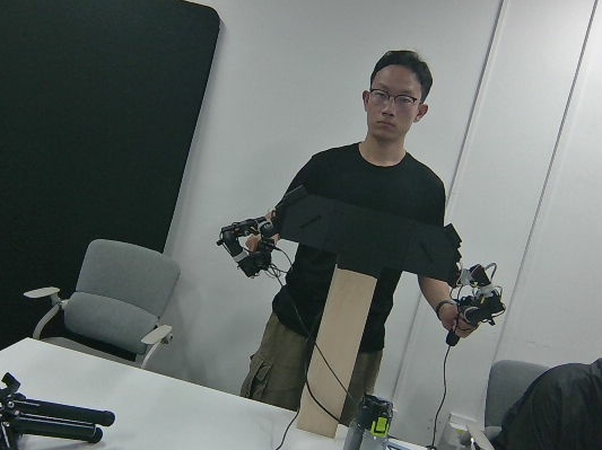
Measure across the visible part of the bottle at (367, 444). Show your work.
Physical span ~ 6.7 cm
Edge pixels: (345, 438), (384, 449)
Span in pixels = sqrt((384 - 345)**2 + (449 - 438)**2) = 41 px
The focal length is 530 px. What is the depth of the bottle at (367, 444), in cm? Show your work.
Depth = focal length * physical span / span in pixels = 530 * 6.7 / 41 = 86.6 cm
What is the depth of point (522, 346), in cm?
252.4
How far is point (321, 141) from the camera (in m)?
2.502
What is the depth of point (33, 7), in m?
2.401
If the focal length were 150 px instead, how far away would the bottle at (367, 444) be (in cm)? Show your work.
Depth = focal length * physical span / span in pixels = 150 * 6.7 / 41 = 24.5 cm
